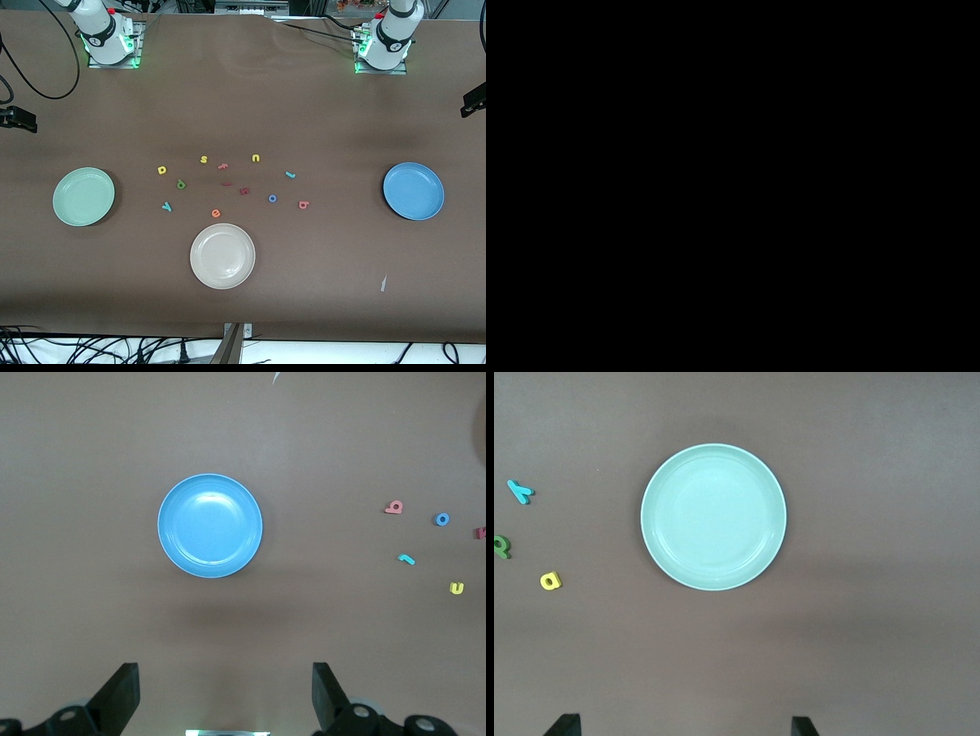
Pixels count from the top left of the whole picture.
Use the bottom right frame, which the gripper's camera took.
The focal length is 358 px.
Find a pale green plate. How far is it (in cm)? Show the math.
Location: (714, 517)
Endpoints: (714, 443), (714, 590)
Size in the image = 590 - 443 = 147 px
Real size ≈ 20.0 cm
Distance from the camera = focal length · real size / size in the image = 358 · 20.0 / 147 = 48.7 cm
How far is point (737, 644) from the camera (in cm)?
57.3
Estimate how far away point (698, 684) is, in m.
0.60
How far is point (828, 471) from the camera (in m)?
0.49
